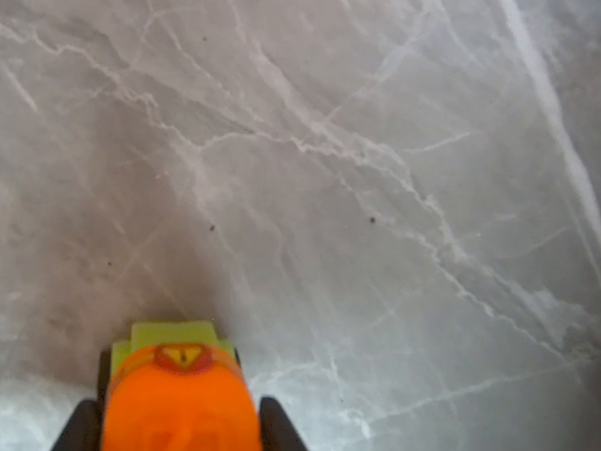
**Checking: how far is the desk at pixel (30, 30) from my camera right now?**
About 88 millimetres.

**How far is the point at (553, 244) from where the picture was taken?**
Roughly 138 millimetres.

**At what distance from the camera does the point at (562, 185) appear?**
The point at (562, 185) sits about 136 millimetres away.

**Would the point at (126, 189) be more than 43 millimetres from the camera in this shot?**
Yes.

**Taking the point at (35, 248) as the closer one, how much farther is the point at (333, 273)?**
The point at (333, 273) is 24 millimetres farther back.

